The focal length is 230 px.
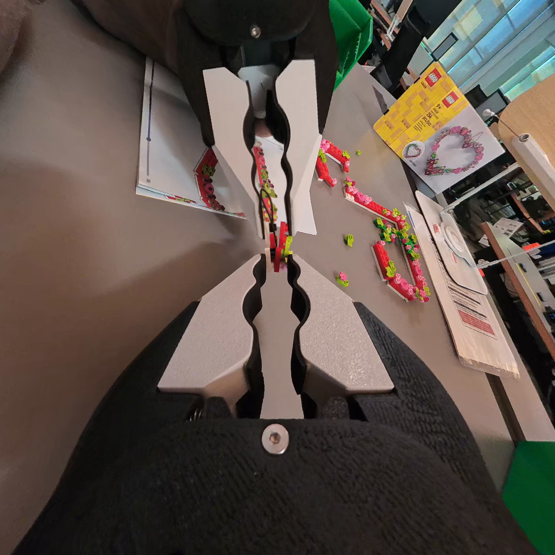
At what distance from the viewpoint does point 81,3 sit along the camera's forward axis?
0.203 m

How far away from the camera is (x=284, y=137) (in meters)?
0.157

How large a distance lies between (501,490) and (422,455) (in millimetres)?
344

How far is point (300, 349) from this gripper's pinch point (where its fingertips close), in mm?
87

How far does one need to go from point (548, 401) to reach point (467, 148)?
4.458 ft

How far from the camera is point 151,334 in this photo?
133 millimetres

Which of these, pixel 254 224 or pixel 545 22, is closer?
pixel 254 224

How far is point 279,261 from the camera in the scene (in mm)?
147

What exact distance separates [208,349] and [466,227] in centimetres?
490.2

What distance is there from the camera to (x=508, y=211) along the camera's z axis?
4111 millimetres

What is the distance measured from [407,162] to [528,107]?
201mm

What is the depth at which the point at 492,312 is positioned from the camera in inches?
18.09

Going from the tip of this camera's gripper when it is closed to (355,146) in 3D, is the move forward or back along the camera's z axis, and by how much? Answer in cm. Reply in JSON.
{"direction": "forward", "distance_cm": 27.4}

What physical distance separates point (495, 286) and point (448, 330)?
1.548 metres

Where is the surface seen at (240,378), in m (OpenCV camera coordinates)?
(-0.011, 0.031, 0.070)

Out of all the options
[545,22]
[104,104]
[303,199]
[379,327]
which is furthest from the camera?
[545,22]

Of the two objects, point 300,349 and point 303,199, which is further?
point 303,199

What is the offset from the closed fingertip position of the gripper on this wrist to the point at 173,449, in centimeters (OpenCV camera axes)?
(-2.1, 5.0, -10.5)

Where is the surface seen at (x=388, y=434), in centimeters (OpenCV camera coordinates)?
(2.4, 3.4, 5.1)

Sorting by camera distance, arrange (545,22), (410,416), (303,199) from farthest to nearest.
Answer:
1. (545,22)
2. (303,199)
3. (410,416)

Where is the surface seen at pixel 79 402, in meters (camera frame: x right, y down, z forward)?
(-0.091, 0.058, 0.107)

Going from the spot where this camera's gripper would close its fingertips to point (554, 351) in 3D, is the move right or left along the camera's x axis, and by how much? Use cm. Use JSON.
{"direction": "right", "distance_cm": 129.1}

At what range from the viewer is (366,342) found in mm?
77

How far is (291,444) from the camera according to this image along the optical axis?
0.050 meters

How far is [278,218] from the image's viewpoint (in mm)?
231

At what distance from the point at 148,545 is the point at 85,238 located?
0.148 meters
